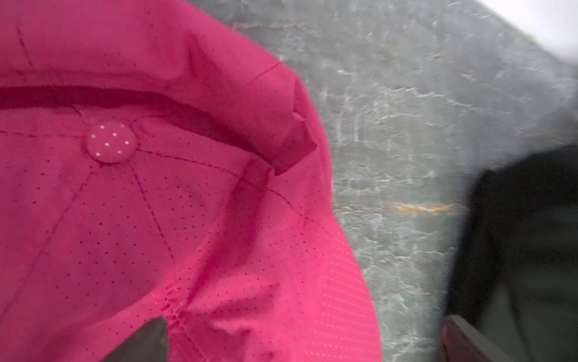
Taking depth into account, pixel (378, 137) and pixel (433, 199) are 64 mm apart.
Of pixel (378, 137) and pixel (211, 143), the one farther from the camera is pixel (378, 137).
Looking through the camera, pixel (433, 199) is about 209 mm away.
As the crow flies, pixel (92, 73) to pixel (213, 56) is 44 mm.
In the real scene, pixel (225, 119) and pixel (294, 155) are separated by 39 mm, point to point.
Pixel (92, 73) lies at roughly 103 mm from the camera.
